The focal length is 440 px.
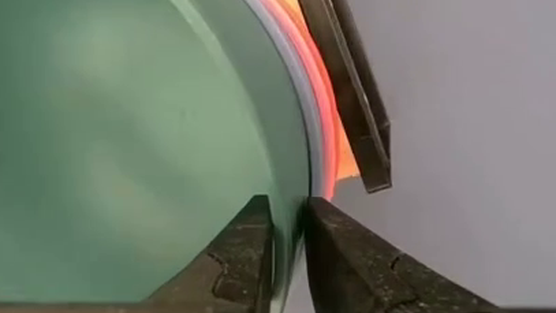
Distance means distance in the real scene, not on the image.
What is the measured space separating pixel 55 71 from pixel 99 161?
3.9 cm

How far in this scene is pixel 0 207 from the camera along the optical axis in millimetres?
168

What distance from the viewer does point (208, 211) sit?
168 millimetres

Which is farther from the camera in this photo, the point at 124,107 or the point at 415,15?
the point at 415,15

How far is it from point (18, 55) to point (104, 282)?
91mm

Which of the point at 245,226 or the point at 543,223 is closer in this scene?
the point at 245,226

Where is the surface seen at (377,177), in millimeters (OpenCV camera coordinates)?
(48, 10, 220)

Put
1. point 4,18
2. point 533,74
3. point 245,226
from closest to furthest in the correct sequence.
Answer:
point 245,226 < point 4,18 < point 533,74

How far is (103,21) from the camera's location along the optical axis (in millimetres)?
151

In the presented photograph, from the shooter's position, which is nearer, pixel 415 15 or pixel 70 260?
pixel 70 260

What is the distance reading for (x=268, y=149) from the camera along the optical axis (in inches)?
3.58

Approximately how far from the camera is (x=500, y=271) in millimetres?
367

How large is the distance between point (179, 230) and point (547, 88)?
0.985ft

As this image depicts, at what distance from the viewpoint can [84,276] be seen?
6.57 inches

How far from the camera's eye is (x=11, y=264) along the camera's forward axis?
163mm

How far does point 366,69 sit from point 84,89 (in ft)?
0.815

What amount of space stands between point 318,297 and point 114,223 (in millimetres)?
111

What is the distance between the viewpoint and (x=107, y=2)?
145mm

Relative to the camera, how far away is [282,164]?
0.096 meters

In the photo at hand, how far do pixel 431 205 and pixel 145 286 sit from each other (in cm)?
26.9

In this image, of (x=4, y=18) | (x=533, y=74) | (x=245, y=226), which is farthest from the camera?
(x=533, y=74)

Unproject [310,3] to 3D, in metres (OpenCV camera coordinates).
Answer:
(0.015, -0.073, 0.211)

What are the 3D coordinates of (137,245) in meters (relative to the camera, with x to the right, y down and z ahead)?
(-0.056, 0.035, 0.173)
